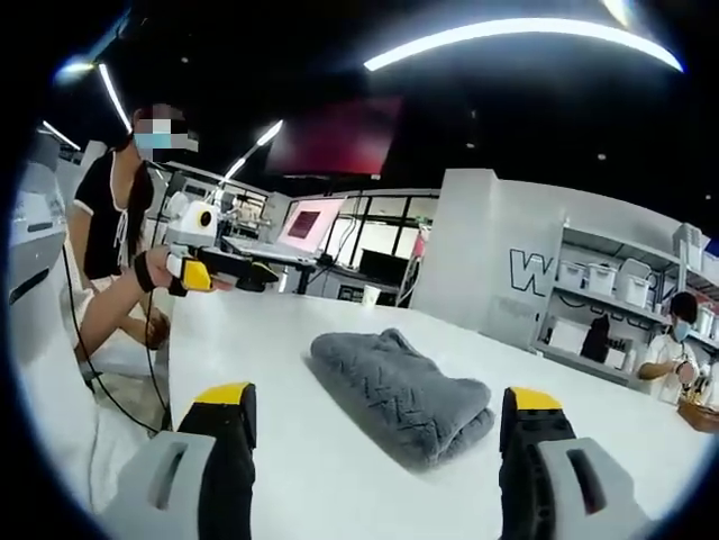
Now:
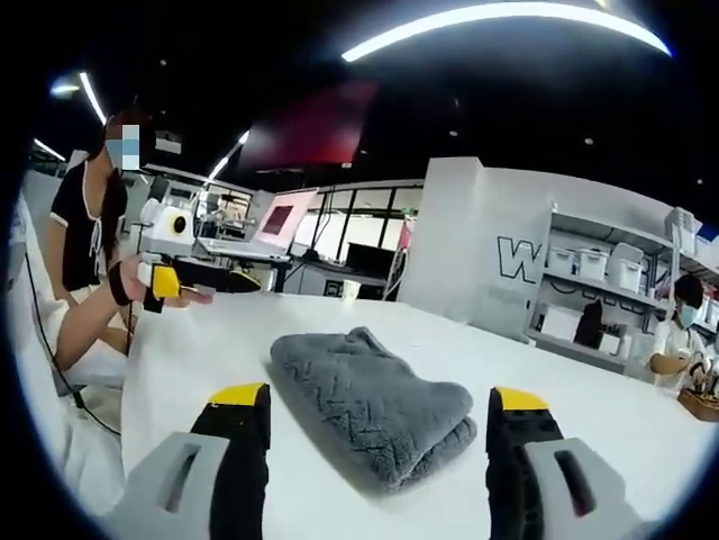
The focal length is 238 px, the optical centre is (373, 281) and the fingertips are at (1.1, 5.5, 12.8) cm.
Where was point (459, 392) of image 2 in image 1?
[481, 387]
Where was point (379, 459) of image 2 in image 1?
[424, 434]
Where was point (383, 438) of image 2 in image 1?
[426, 416]
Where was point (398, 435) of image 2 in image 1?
[439, 414]
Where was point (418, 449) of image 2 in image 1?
[455, 425]
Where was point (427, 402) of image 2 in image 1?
[456, 392]
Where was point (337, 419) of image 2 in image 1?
[385, 403]
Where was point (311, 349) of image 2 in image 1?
[352, 345]
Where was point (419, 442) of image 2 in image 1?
[455, 420]
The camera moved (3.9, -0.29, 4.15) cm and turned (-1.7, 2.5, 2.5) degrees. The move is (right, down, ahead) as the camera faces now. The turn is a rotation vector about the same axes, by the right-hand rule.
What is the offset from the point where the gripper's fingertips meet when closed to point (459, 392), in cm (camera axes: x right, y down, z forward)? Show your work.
In image 1: (481, 387)
Lens distortion: too large to triangulate
Depth by eye ≈ 25.5 cm
Right of the camera ≈ 10.6 cm
Down from the camera ≈ 13.6 cm
From the fingertips = (right, down, depth) − fingertips = (10.6, 13.6, 25.5) − (1.1, 5.5, 12.8) = (9.5, 8.1, 12.7) cm
Between the fingers? no
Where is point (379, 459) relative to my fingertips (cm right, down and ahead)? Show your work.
In image 1: (424, 434)
Lens distortion: too large to triangulate
Depth by eye ≈ 13.9 cm
Right of the camera ≈ 0.4 cm
Down from the camera ≈ 13.2 cm
From the fingertips = (right, down, depth) − fingertips = (0.4, 13.2, 13.9) − (1.1, 5.5, 12.8) = (-0.7, 7.7, 1.1) cm
Between the fingers? no
